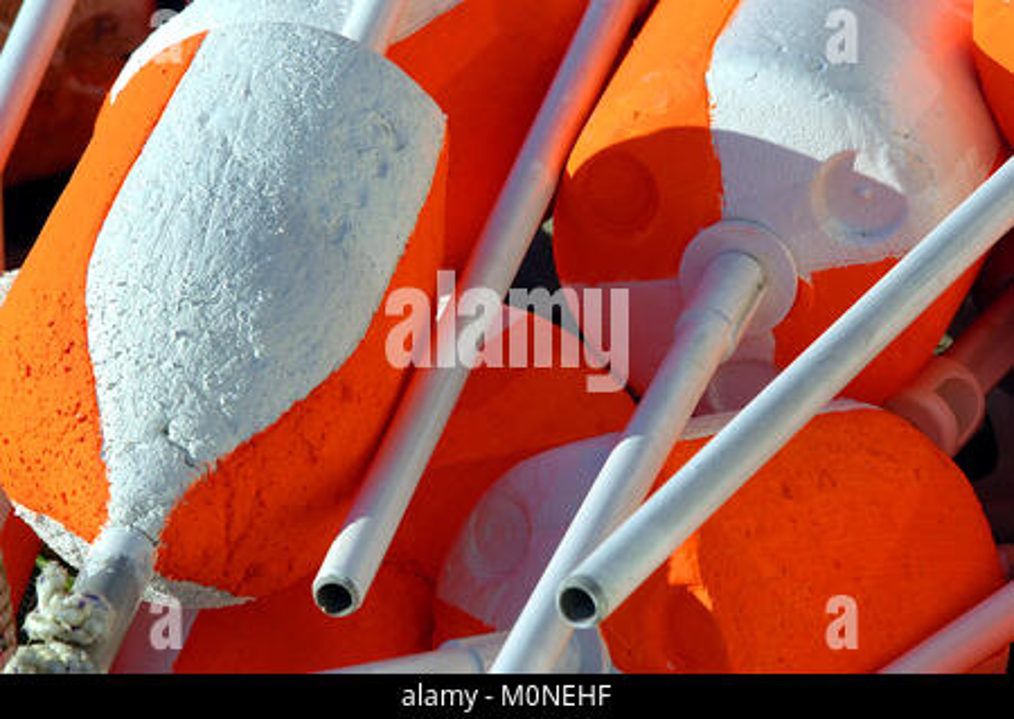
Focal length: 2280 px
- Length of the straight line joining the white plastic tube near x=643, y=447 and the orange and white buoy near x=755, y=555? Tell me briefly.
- About 0.067 meters, straight-line.
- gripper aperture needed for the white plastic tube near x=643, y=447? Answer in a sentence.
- I'd put it at 0.020 meters.
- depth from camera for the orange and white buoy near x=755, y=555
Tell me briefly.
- 0.979 meters or so.
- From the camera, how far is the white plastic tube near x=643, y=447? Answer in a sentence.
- The depth is 0.982 meters.
